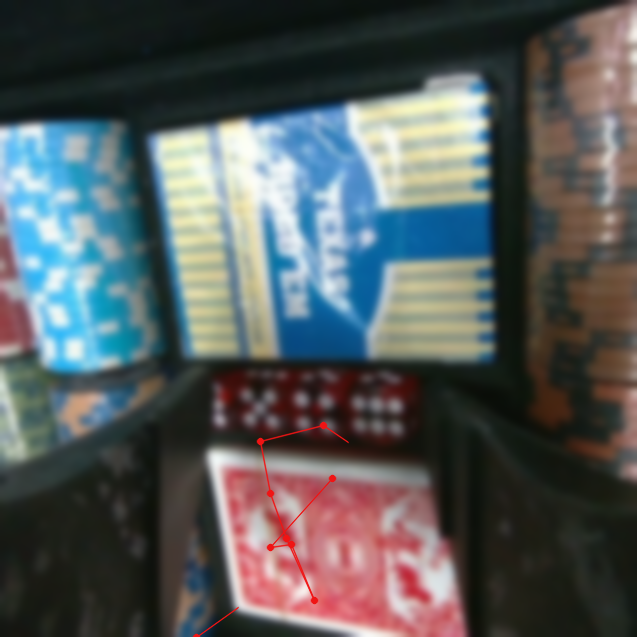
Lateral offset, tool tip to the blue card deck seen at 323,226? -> 2 mm to the right.
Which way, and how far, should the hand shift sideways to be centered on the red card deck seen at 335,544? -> 5 mm to the right.
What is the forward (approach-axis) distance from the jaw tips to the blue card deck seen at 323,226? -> 22 mm.
